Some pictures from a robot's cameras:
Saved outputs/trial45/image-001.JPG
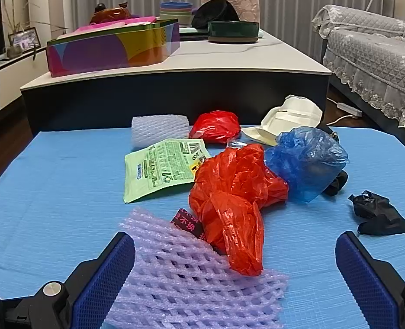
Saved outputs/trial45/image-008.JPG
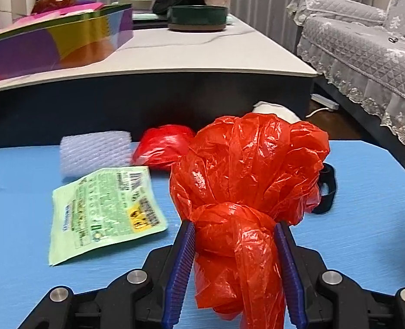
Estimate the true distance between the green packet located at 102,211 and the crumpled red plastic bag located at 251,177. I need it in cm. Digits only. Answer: 16.8
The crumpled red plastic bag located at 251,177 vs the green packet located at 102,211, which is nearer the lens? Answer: crumpled red plastic bag
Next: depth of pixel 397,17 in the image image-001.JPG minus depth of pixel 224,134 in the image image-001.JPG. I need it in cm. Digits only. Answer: 123.7
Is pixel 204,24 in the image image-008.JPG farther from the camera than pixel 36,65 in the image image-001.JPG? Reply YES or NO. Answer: NO
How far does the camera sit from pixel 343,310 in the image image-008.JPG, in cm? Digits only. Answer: 5.7
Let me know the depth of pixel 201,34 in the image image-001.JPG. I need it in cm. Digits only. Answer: 75.0
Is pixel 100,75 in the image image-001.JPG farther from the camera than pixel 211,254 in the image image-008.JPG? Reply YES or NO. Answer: YES
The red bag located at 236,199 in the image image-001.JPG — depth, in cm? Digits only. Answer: 21.5
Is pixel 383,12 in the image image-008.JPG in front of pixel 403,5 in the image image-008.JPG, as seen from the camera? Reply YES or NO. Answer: NO
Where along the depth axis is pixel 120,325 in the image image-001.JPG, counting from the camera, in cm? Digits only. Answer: 14.1
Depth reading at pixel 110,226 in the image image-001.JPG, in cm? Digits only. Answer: 26.6
